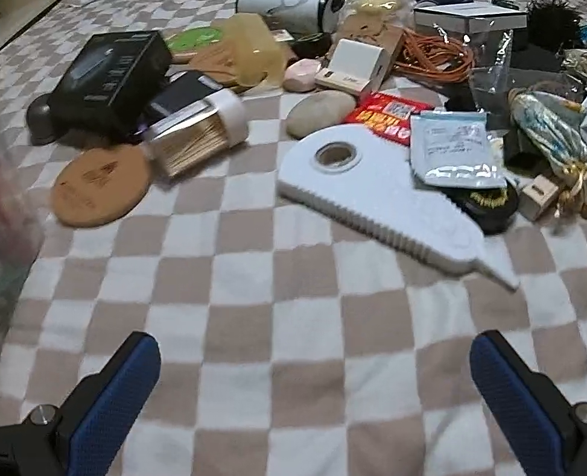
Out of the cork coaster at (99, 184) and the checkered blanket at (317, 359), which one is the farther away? cork coaster
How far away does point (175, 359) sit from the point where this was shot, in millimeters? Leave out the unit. 199
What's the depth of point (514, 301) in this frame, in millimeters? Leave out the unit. 198
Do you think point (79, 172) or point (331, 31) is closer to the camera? point (79, 172)
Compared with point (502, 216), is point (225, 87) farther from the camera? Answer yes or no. yes
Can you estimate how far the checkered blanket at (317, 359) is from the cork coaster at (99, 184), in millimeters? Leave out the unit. 228
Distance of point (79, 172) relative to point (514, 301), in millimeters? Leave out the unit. 357
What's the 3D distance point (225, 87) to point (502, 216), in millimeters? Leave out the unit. 295
